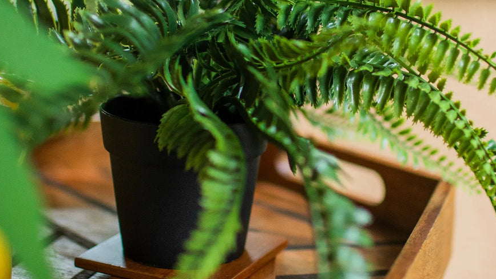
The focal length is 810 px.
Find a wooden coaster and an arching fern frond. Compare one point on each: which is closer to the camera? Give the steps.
Wooden coaster: pixel (159, 275), depth ≈ 48.8 cm
Arching fern frond: pixel (441, 120), depth ≈ 44.3 cm
Compare the depths: 44.3 < 48.8
Answer: arching fern frond
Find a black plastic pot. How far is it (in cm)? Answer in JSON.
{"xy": [161, 184], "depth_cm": 48.4}
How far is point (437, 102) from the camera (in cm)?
43.8
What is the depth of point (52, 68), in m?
0.31
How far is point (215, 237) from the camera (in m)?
0.36
